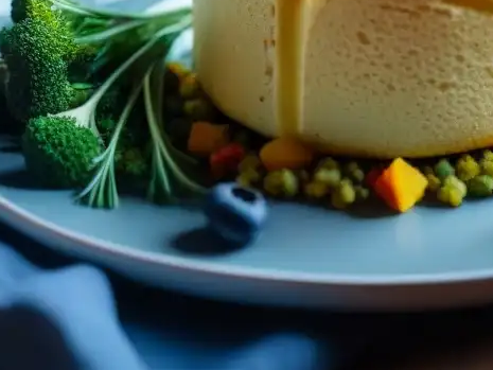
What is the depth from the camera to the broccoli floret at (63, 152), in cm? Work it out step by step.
Edge pixels: (22, 150), (104, 150)
True size parallel to the image plane: about 2.3 cm
Size in the image = 104 - 22 = 82 px
Focal length: about 1730 px
Distance = focal length * true size / size in the image = 1730 * 2.3 / 82 = 48.5 cm
